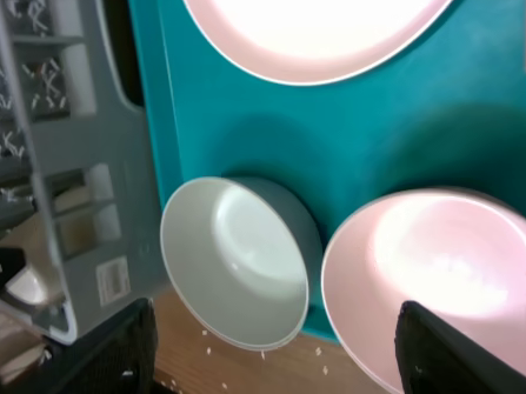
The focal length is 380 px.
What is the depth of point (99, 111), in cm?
27.5
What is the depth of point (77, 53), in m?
0.258
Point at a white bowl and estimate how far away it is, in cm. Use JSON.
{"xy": [239, 239], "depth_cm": 30.1}
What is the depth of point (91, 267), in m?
0.284
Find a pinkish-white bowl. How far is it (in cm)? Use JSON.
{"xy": [433, 247], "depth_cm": 22.1}
